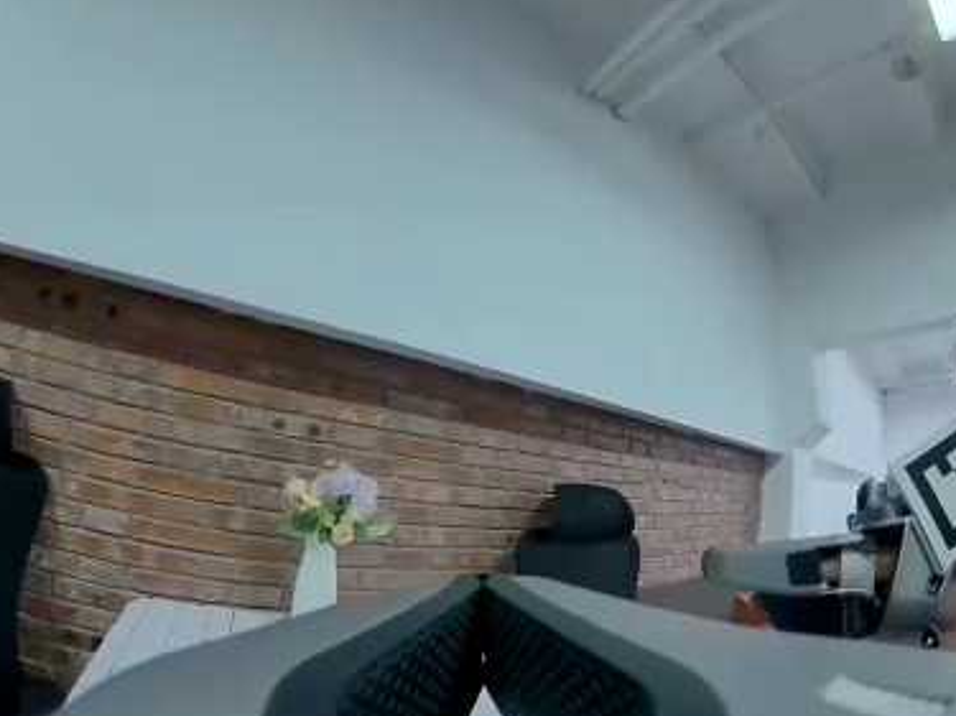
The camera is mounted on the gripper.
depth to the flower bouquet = 28.0 inches
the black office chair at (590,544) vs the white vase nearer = the white vase
